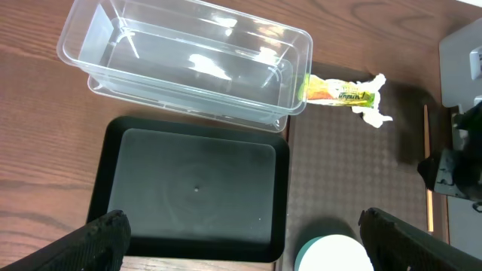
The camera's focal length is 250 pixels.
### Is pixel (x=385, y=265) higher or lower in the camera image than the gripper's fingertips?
lower

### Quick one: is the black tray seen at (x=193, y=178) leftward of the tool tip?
yep

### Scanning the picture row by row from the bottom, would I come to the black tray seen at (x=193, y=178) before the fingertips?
nope

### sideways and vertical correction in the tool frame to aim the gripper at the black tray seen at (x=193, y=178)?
77 mm left, 156 mm down

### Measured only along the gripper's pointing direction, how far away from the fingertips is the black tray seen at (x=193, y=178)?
244 mm

